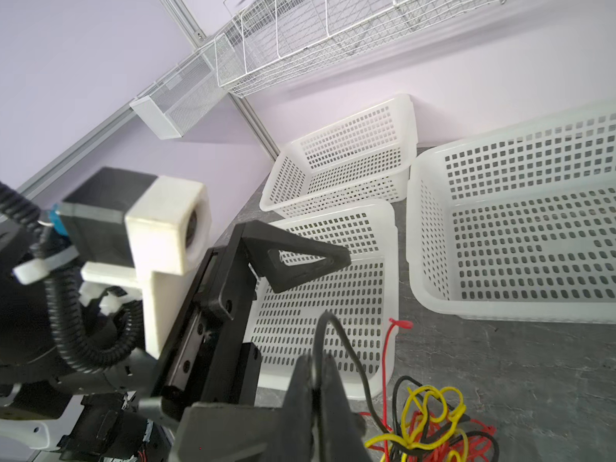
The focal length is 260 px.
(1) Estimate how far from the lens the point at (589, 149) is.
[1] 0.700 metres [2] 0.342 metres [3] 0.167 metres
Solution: [2] 0.342 metres
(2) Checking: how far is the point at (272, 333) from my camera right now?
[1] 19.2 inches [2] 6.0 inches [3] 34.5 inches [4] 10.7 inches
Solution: [1] 19.2 inches
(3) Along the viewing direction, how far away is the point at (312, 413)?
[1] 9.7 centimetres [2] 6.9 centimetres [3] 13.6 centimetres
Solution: [2] 6.9 centimetres
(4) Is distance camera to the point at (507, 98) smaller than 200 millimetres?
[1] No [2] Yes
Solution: [1] No
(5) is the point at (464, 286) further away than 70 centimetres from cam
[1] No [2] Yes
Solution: [1] No
